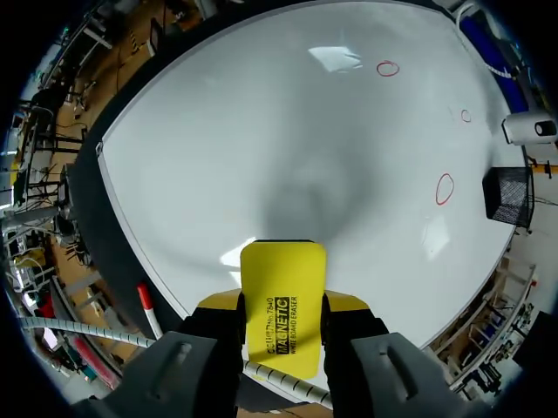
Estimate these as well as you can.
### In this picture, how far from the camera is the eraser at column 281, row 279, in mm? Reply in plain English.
The estimated depth of the eraser at column 281, row 279 from the camera is 89 mm.

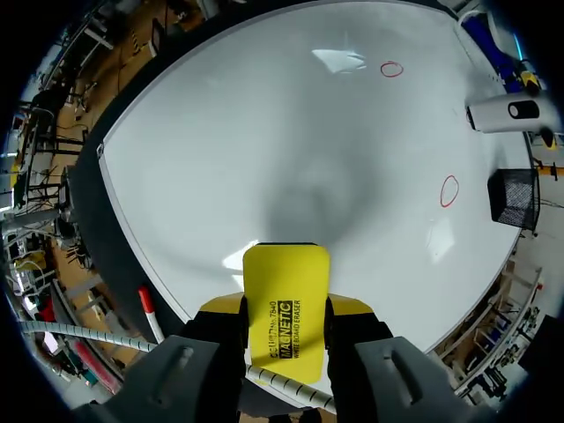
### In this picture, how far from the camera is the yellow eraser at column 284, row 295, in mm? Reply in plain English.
The estimated depth of the yellow eraser at column 284, row 295 from the camera is 93 mm.

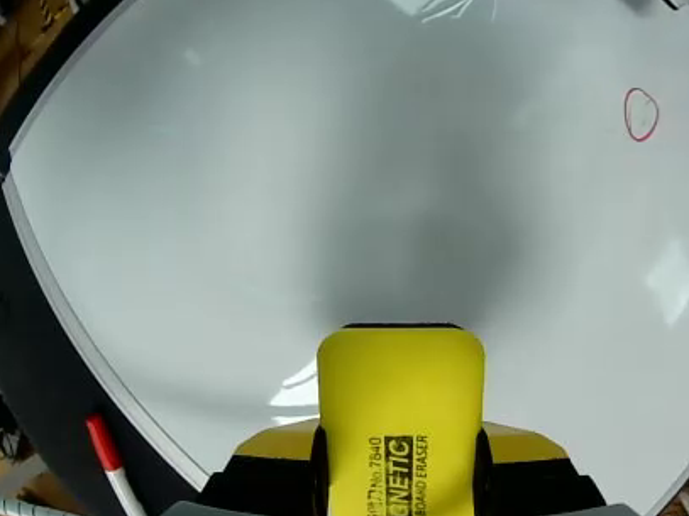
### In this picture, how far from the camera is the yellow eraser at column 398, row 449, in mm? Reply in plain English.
The estimated depth of the yellow eraser at column 398, row 449 from the camera is 89 mm.

